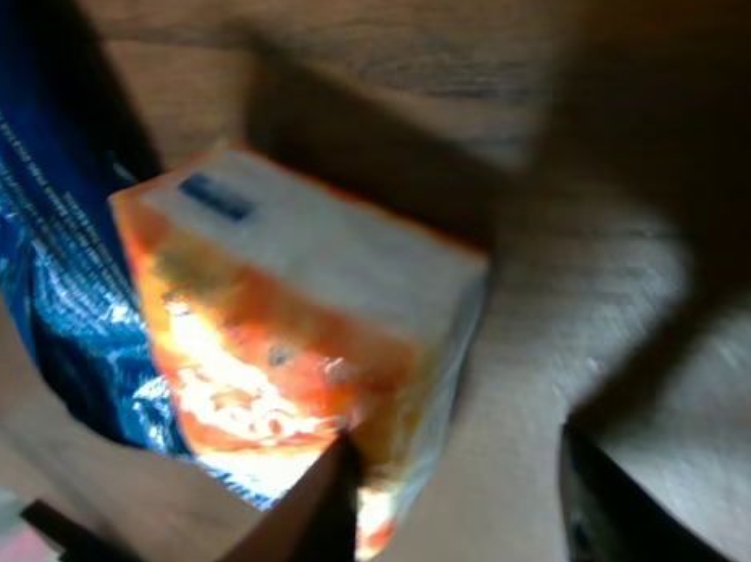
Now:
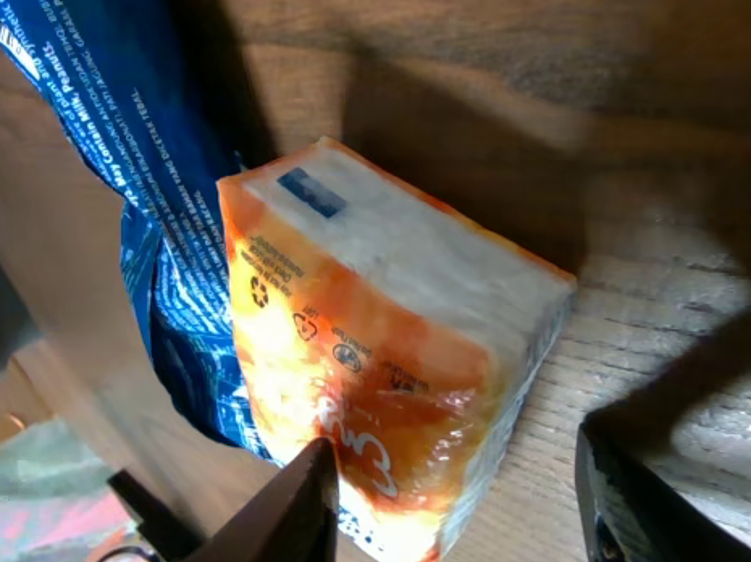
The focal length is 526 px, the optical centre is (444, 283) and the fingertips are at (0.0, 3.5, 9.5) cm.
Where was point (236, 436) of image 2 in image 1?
[141, 437]
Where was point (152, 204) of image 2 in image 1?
[17, 208]
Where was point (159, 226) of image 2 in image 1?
[28, 231]
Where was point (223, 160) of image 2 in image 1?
[94, 160]
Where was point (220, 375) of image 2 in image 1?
[118, 379]
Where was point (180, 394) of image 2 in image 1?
[78, 405]
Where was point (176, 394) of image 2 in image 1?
[74, 405]
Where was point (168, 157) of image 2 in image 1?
[30, 159]
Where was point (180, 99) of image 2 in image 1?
[37, 100]
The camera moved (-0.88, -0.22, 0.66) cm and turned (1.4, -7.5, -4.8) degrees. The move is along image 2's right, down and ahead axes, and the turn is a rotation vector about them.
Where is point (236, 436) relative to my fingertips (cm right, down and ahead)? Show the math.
In image 1: (141, 437)
Lens distortion: small, but the parallax is too slight for a reliable depth
Depth ~ 15.3 cm
Right of the camera = (x - centre x) * depth / focal length = (236 - 444) * 15.3 / 526 = -6.1 cm
Down from the camera = (y - centre y) * depth / focal length = (436 - 283) * 15.3 / 526 = 4.5 cm
Offset = (right, down, depth) - fingertips = (-6.1, 4.5, 15.3) - (0.0, 3.5, 9.5) = (-6.1, 1.0, 5.8) cm
Is that point where the fingertips would close? no
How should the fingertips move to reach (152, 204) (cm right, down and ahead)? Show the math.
In image 1: (17, 208)
Lens distortion: small, but the parallax is too slight for a reliable depth
Depth ~ 10.6 cm
Right of the camera = (x - centre x) * depth / focal length = (152 - 444) * 10.6 / 526 = -5.9 cm
Down from the camera = (y - centre y) * depth / focal length = (204 - 283) * 10.6 / 526 = -1.6 cm
Offset = (right, down, depth) - fingertips = (-5.9, -1.6, 10.6) - (0.0, 3.5, 9.5) = (-5.9, -5.1, 1.1) cm
Is that point where the fingertips would close? no
